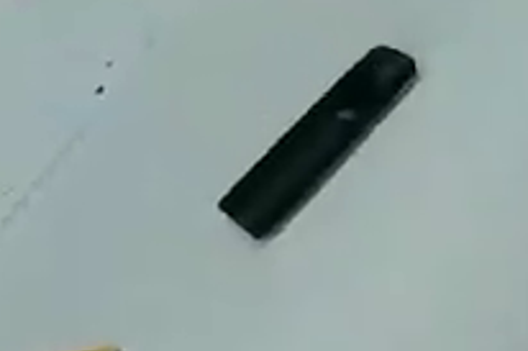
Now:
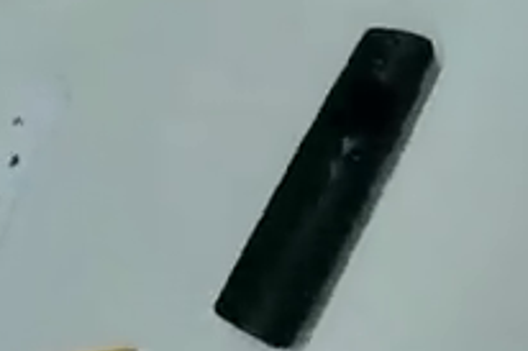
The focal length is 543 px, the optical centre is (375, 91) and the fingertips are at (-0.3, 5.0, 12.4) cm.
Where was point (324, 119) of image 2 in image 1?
[329, 97]
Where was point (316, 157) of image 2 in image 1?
[316, 120]
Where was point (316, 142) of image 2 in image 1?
[320, 110]
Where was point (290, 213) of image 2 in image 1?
[288, 154]
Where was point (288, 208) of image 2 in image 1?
[288, 150]
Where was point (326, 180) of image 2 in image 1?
[318, 137]
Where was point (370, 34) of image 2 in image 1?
[377, 49]
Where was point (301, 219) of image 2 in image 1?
[294, 159]
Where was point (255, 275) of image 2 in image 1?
[252, 189]
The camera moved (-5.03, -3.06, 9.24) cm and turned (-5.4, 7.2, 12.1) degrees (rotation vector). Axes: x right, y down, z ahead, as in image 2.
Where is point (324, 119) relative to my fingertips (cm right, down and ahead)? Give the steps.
Same point in image 1: (329, 97)
Lens distortion: small
With the camera's turn undone = (329, 97) rotated by (5.4, -7.2, -12.1) degrees = (256, 63)
Parallax in x = 256 - 324 = -68 px
Pixels from centre = 256 - 375 = -119 px
Depth = (focal length × move right - pixels from centre × move ahead) / parallax = (543 × (-5.03) - (-119) × 9.24) / (-68) = (-2731.29 - (-1099.56)) / (-68) = -1631.73 / (-68) = 24.0 cm
Right of the camera = (x - centre x) × depth / focal length = (324 - 375) × 24.0 / 543 = -2.3 cm
Down from the camera = (y - centre y) × depth / focal length = (119 - 91) × 24.0 / 543 = 1.2 cm
Offset = (right, down, depth) - fingertips = (-2.3, 1.2, 24.0) - (-0.3, 5.0, 12.4) = (-2.0, -3.8, 11.6) cm
Between the fingers? no
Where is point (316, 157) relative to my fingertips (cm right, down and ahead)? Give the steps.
Same point in image 1: (316, 120)
Lens distortion: small
With the camera's turn undone = (316, 120) rotated by (5.4, -7.2, -12.1) degrees = (248, 88)
Parallax in y = 88 - 157 = -69 px
Pixels from centre = 88 - 91 = -3 px
Depth = (focal length × move down - pixels from centre × move ahead) / parallax = (543 × (-3.06) - (-3) × 9.24) / (-69) = (-1661.58 - (-27.72)) / (-69) = -1633.86 / (-69) = 23.7 cm
Right of the camera = (x - centre x) × depth / focal length = (316 - 375) × 23.7 / 543 = -2.6 cm
Down from the camera = (y - centre y) × depth / focal length = (157 - 91) × 23.7 / 543 = 2.9 cm
Offset = (right, down, depth) - fingertips = (-2.6, 2.9, 23.7) - (-0.3, 5.0, 12.4) = (-2.3, -2.1, 11.3) cm
Between the fingers? no
